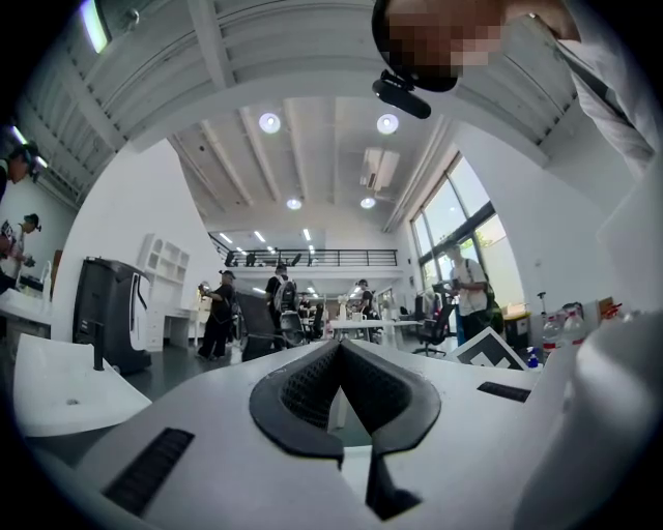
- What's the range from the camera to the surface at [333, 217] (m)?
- Roughly 6.767 metres.
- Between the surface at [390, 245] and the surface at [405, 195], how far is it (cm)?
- Roughly 233.1 centimetres.
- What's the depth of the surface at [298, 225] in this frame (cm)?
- Roughly 663.7 centimetres.
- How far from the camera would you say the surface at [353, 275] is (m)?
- Roughly 5.980 metres.
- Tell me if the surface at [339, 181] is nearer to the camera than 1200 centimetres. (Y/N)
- Y.
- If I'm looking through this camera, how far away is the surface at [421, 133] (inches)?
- Roughly 133.5 inches.
